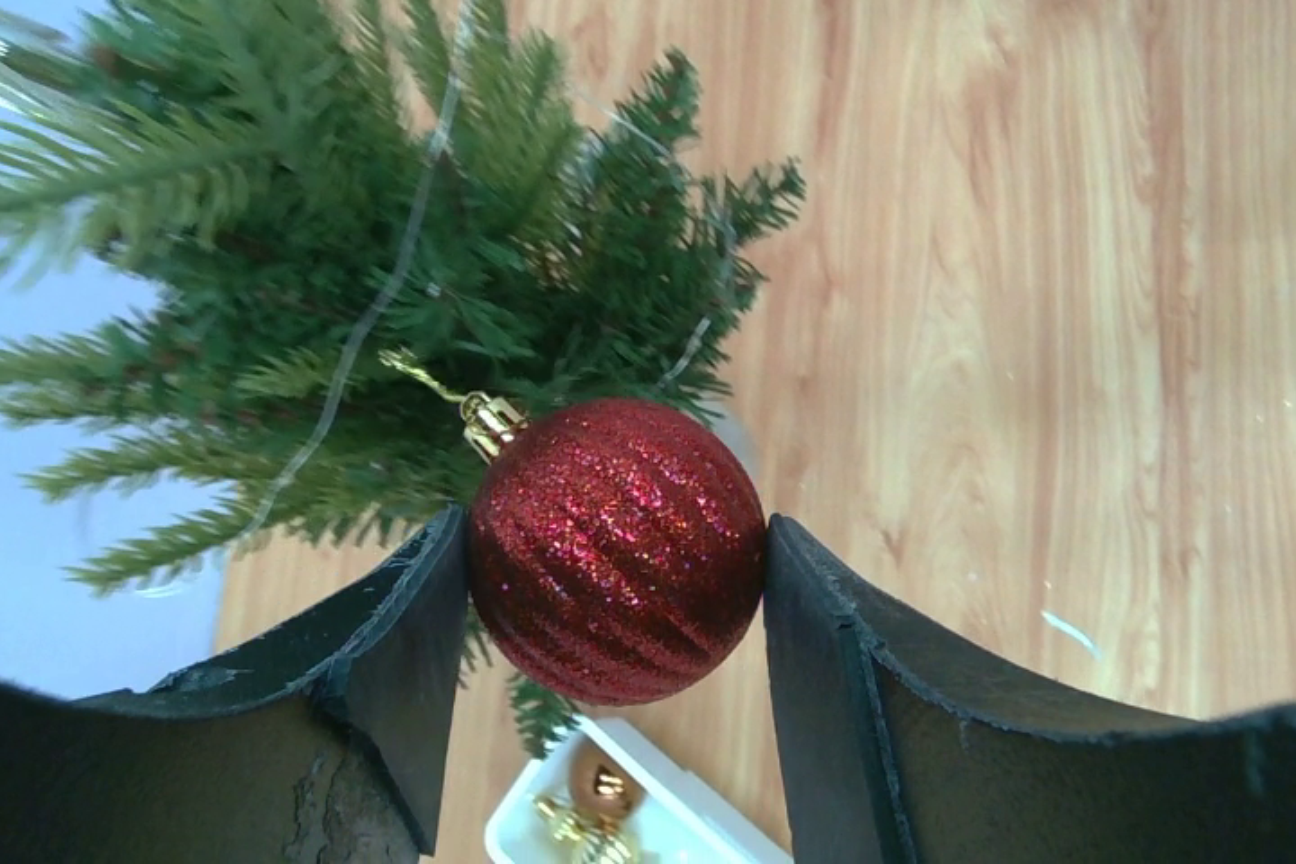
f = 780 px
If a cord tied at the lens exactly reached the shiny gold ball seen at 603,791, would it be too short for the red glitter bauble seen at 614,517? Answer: No.
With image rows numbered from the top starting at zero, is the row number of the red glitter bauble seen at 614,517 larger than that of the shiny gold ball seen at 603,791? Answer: No.
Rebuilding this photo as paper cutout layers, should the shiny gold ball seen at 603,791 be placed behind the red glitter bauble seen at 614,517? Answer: Yes.
